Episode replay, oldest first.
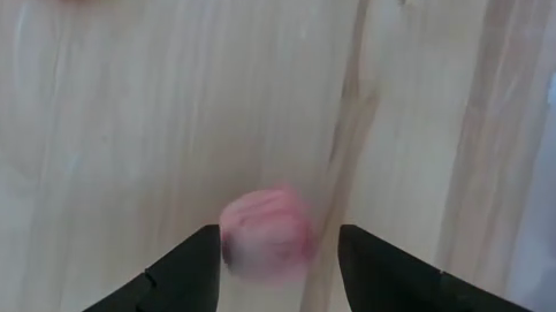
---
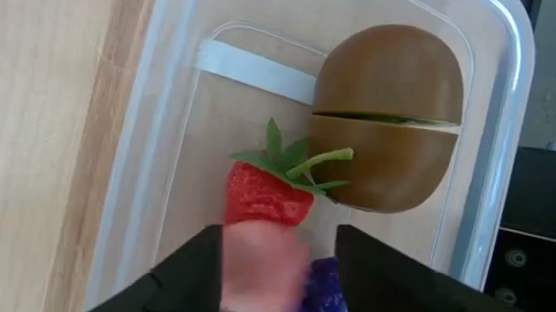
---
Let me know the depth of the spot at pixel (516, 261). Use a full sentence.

Relative to the camera, the spot at pixel (516, 261) sits at a depth of 166 millimeters.

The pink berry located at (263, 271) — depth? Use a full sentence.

Relative to the camera, the pink berry located at (263, 271) sits at a depth of 116 millimeters.

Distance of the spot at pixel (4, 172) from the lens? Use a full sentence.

The spot at pixel (4, 172) sits 116 millimeters from the camera.

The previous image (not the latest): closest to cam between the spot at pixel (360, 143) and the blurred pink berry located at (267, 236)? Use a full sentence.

Between the spot at pixel (360, 143) and the blurred pink berry located at (267, 236), the one closer to the camera is the blurred pink berry located at (267, 236).

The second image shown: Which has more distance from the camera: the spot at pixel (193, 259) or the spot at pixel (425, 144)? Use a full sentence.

Checking the spot at pixel (425, 144) against the spot at pixel (193, 259), the farther from the camera turns out to be the spot at pixel (425, 144).

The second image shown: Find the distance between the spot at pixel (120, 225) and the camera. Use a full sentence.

The scene depth at the spot at pixel (120, 225) is 131 millimeters.

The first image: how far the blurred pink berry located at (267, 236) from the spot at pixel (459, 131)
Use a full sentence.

A string stretched from the blurred pink berry located at (267, 236) to the spot at pixel (459, 131) would measure 82 millimeters.

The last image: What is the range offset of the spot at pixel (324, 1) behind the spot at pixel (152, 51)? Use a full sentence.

The depth of the spot at pixel (324, 1) minus the depth of the spot at pixel (152, 51) comes out to 26 millimeters.

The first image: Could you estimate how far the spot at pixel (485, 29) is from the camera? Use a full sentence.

From where the picture was taken, the spot at pixel (485, 29) is about 142 millimeters away.

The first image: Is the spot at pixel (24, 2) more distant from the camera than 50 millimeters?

Yes.

